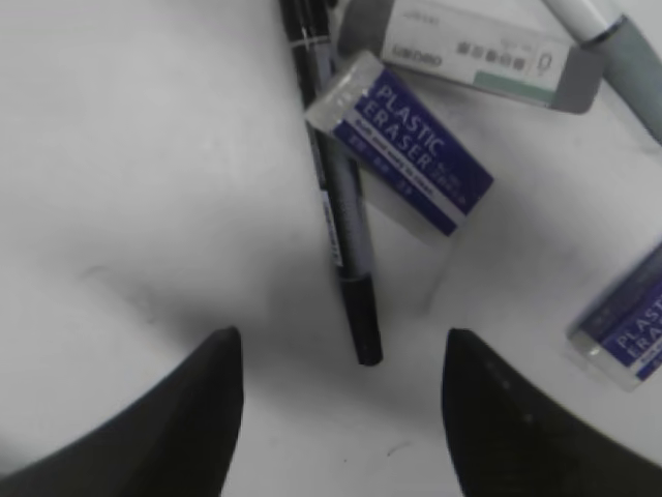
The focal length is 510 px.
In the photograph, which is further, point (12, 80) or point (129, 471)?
point (12, 80)

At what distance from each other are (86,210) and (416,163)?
87mm

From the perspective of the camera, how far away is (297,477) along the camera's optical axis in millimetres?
161

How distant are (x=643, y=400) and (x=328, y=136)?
129mm

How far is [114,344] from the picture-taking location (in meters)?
0.146

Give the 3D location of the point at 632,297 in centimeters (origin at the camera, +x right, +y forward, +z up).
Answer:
(8.4, 14.3, -1.9)

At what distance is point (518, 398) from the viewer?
0.284 ft

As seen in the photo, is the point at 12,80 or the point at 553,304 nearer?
the point at 12,80

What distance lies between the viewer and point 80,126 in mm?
130

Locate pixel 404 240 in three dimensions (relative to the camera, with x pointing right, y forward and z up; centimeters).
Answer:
(2.1, 14.3, -0.3)

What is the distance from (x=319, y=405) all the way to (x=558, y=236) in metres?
0.086

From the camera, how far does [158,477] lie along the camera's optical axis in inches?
2.73

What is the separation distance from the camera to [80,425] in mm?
152

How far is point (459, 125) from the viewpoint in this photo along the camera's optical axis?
135 millimetres

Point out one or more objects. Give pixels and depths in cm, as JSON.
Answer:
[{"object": "black pen", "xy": [334, 197], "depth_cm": 13.1}, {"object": "blue-labelled eraser", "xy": [416, 157], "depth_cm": 12.2}]

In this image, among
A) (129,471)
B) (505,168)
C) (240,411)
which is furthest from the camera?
(505,168)

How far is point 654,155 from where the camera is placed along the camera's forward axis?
14.0 centimetres

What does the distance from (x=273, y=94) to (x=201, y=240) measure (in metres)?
0.044
